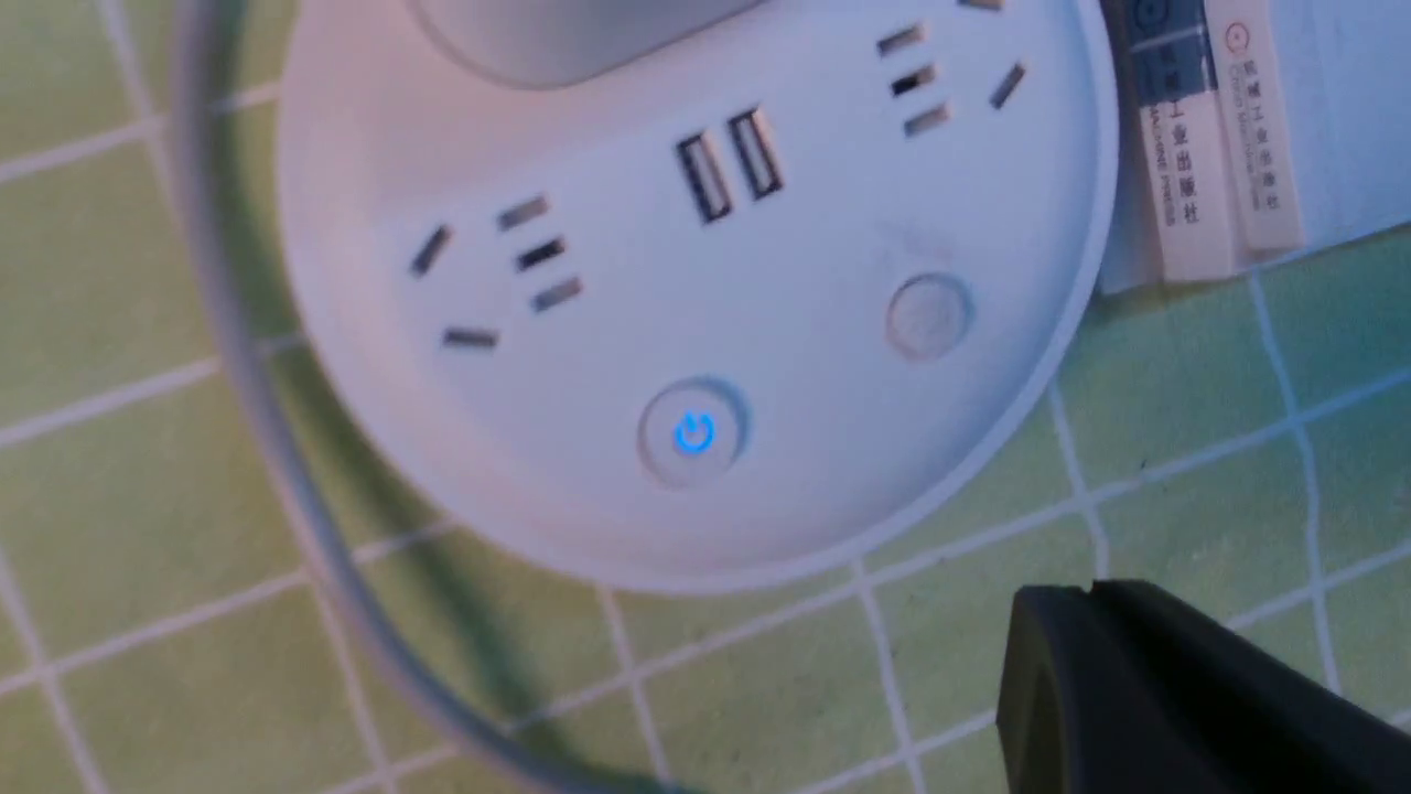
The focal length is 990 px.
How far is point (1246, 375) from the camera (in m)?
0.22
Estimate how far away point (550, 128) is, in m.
0.15
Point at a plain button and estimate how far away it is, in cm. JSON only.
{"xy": [929, 315], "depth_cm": 17.1}
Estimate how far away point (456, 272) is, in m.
0.16
